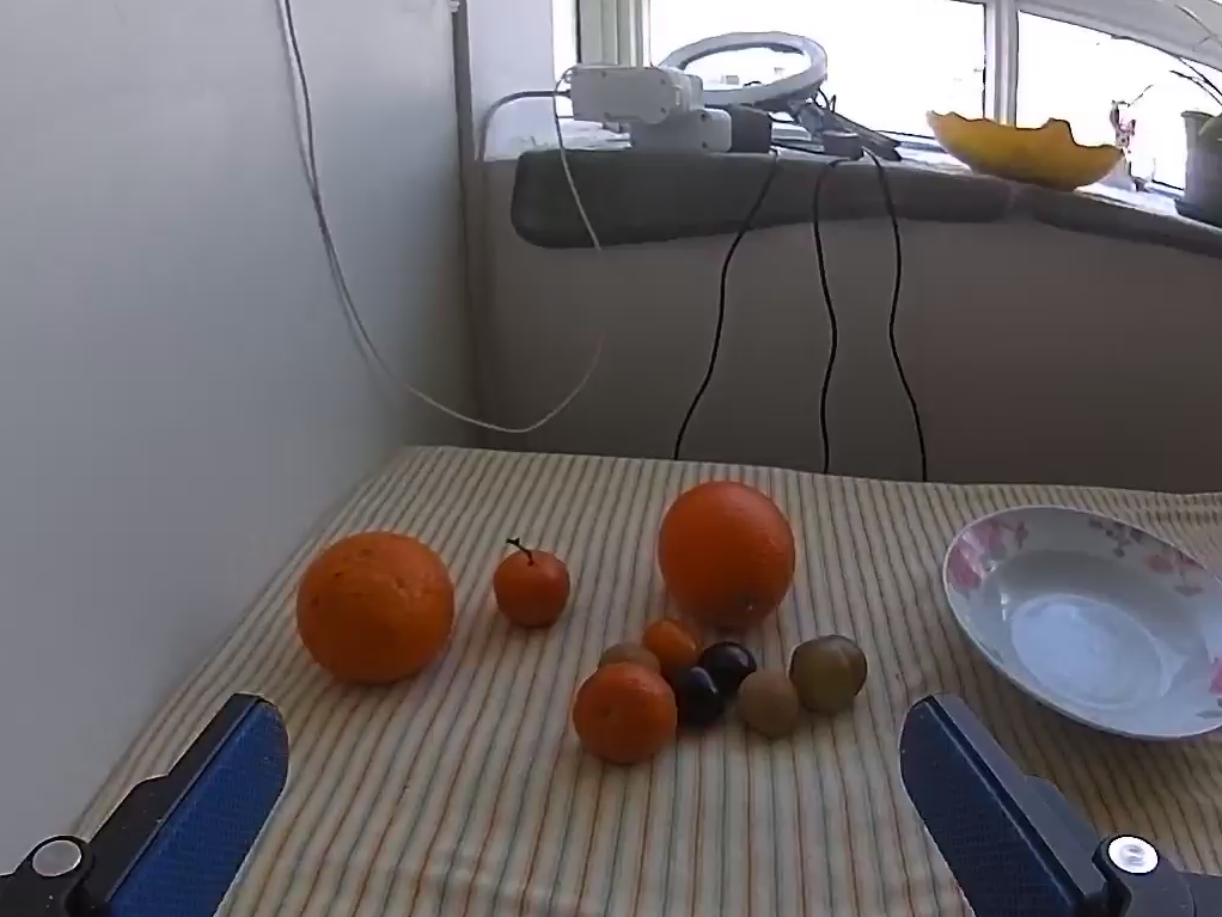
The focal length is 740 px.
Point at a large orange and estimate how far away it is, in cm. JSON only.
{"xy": [372, 600], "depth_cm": 29.7}
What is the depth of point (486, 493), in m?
0.462
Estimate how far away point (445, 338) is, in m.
0.602
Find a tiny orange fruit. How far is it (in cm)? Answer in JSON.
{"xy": [624, 703], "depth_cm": 26.5}
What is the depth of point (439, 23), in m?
0.506
